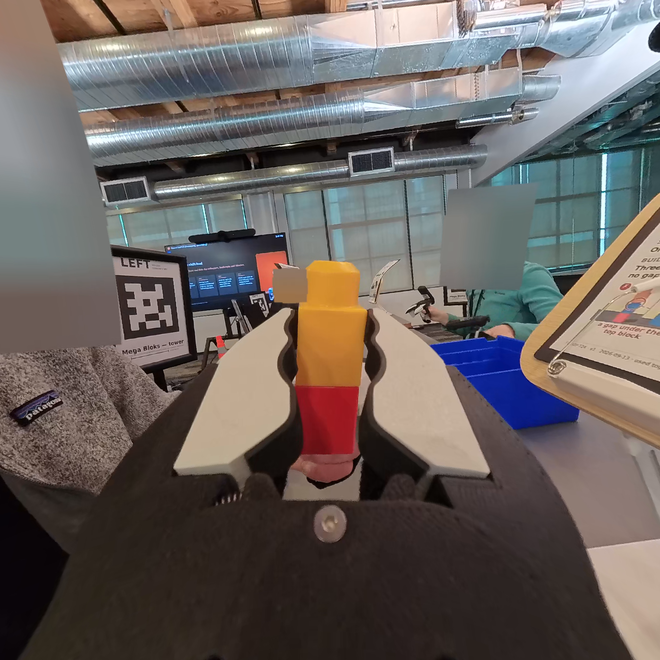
Point [648, 22] sits 2.1 m from the camera.
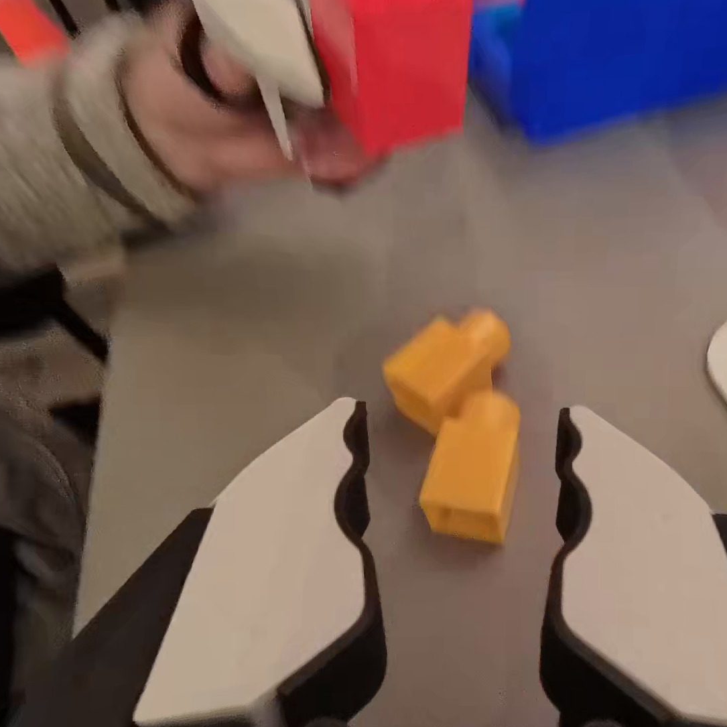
Point [111, 443] sits 0.3 m from the camera.
